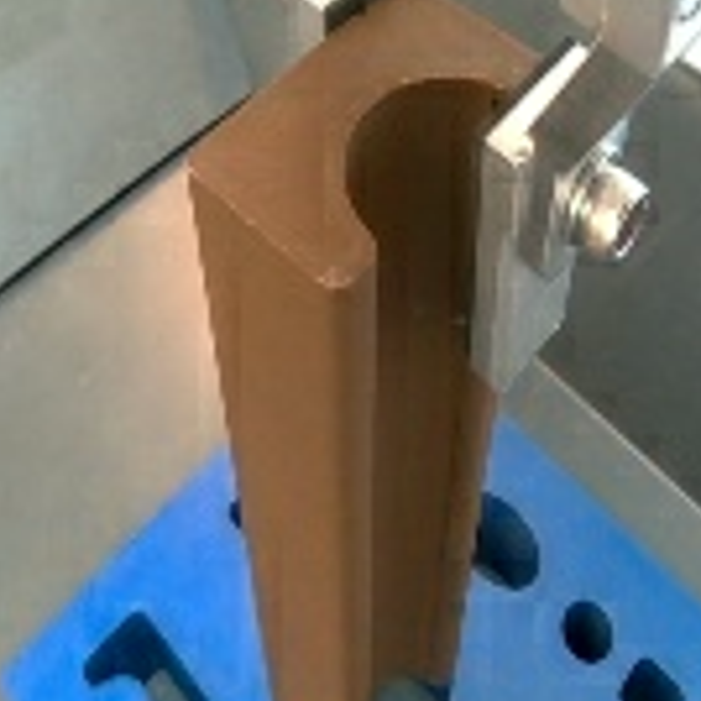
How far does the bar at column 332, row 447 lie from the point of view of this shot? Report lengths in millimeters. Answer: 121 millimeters.
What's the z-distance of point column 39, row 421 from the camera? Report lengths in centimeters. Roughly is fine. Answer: 46 centimeters.
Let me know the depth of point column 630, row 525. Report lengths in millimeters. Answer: 423 millimeters.
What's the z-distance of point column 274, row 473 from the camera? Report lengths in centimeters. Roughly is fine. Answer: 14 centimeters.
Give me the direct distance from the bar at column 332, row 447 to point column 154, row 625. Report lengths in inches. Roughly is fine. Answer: 10 inches.
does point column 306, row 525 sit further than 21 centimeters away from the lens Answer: No.
